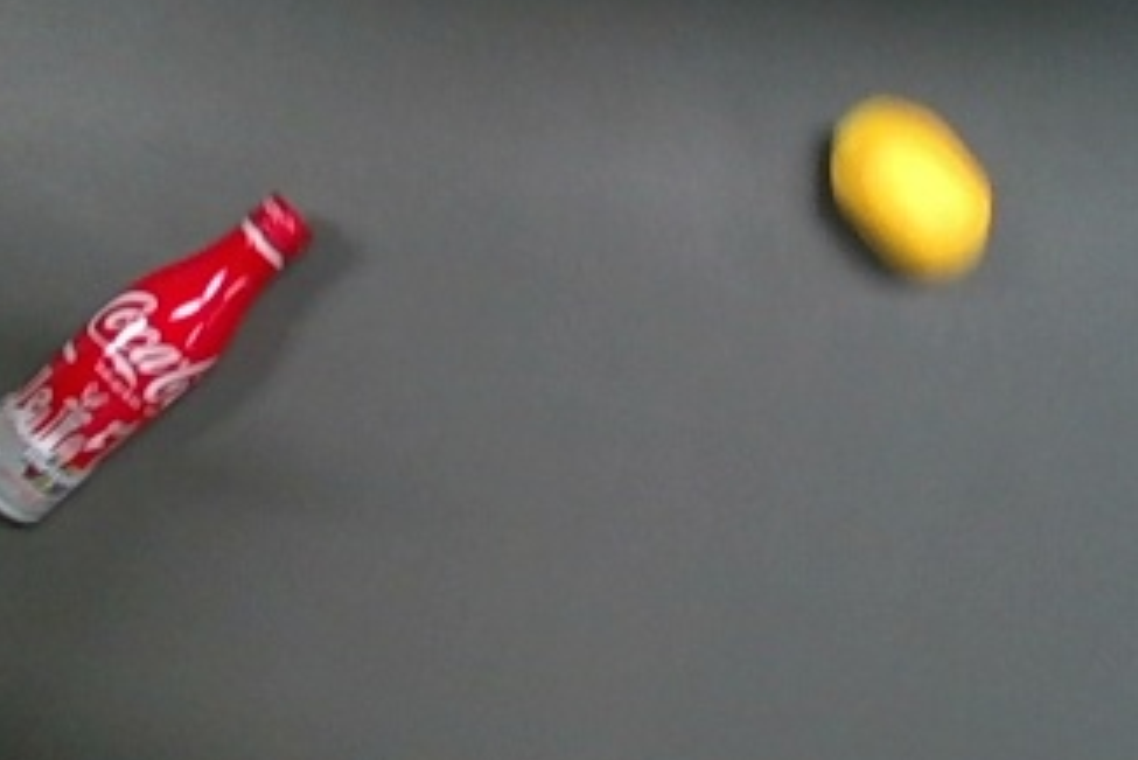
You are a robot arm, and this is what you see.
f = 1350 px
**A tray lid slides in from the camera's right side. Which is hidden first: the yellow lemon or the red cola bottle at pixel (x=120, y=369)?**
The yellow lemon

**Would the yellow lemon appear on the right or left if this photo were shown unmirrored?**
Right

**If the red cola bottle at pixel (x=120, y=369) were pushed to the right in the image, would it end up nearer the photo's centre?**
Yes

